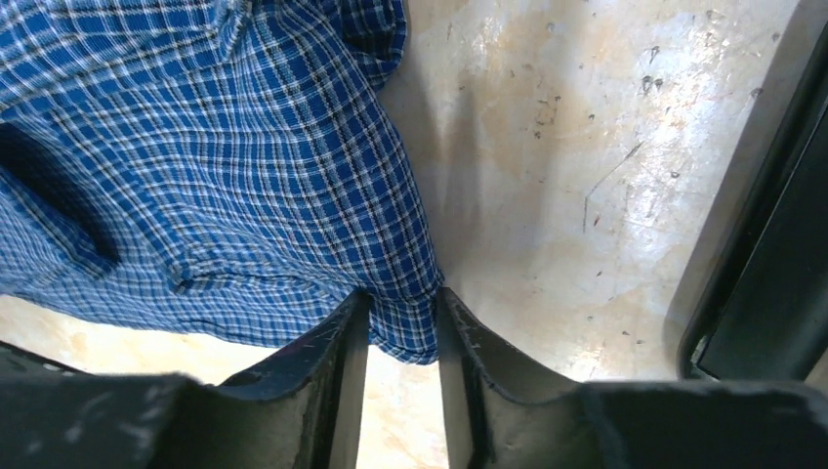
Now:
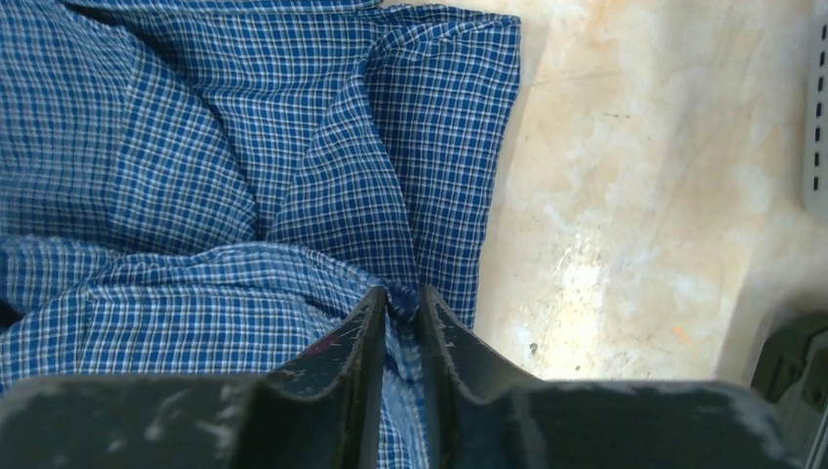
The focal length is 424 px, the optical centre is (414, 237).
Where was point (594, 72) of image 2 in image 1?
out of view
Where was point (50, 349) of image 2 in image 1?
out of view
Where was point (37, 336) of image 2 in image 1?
out of view
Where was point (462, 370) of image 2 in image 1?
on the gripper
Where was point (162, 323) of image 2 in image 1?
out of view
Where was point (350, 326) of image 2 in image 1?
on the gripper
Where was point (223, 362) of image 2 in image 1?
out of view
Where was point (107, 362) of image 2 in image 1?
out of view
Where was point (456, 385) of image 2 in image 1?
on the gripper
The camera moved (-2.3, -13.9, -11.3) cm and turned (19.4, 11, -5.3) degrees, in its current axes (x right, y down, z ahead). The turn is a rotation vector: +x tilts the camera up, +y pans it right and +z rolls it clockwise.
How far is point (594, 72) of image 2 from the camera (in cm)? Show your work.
In image 1: out of view, so can't triangulate
Depth by eye ≈ 21.1 cm
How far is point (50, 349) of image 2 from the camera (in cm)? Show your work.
In image 1: out of view, so can't triangulate
Depth by eye ≈ 18.7 cm
